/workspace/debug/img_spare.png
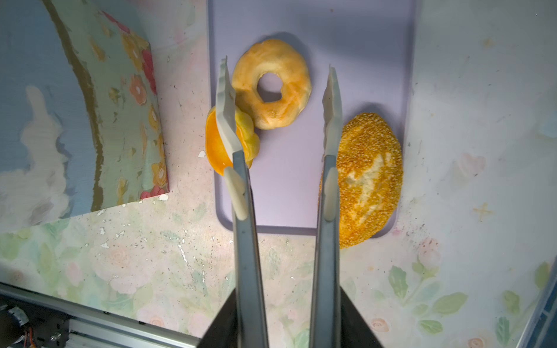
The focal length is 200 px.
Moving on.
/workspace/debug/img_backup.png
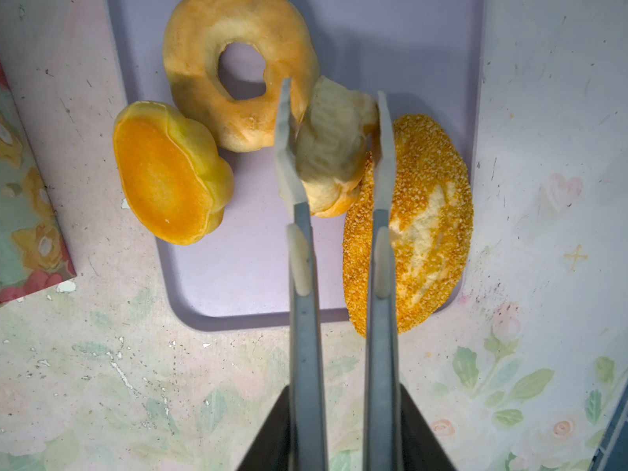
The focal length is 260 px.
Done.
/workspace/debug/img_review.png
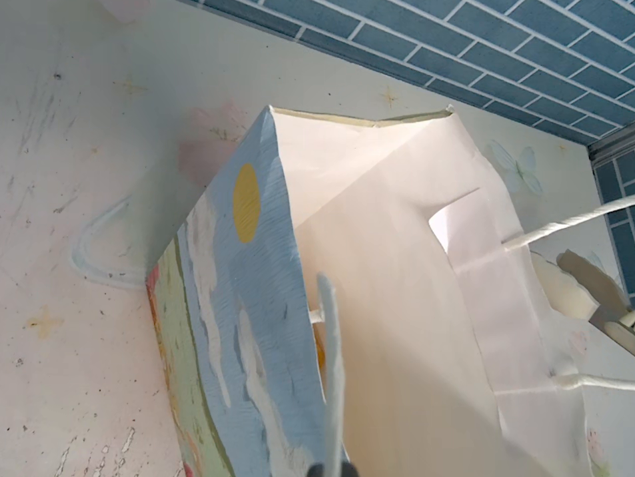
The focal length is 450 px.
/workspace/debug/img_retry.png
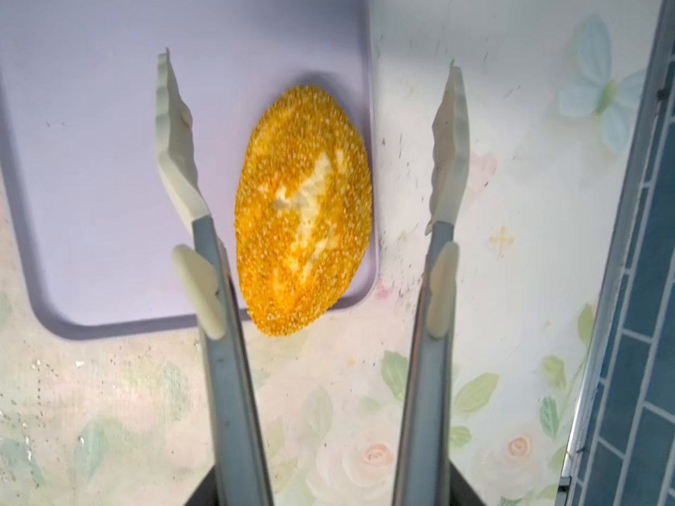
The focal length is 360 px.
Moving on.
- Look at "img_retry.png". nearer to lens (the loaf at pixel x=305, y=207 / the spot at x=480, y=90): The loaf at pixel x=305, y=207.
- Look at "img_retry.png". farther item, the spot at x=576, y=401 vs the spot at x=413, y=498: The spot at x=576, y=401.
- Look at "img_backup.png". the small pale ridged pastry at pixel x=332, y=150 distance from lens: 14.7 cm.
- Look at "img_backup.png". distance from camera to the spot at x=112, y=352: 27.1 cm.
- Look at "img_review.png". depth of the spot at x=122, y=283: 38.3 cm.
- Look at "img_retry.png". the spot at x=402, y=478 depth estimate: 7.3 cm.
